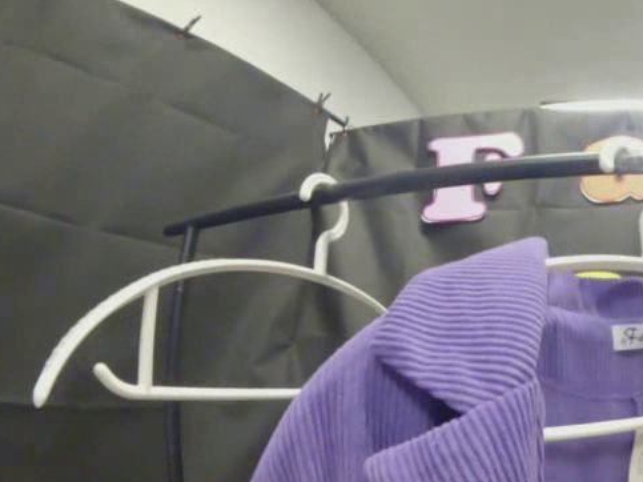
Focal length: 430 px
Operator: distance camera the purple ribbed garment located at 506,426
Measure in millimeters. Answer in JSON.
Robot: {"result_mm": 112}
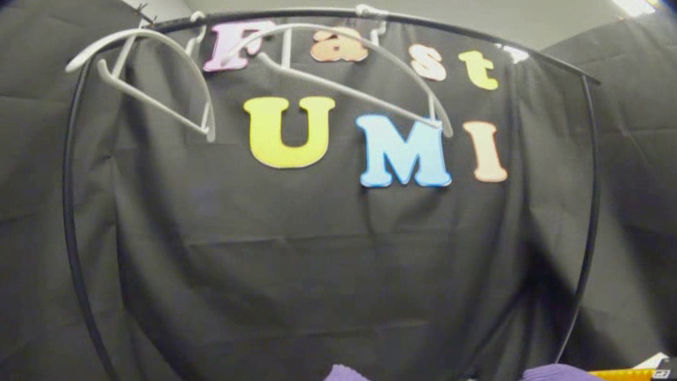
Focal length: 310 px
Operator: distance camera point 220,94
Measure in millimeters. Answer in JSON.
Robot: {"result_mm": 998}
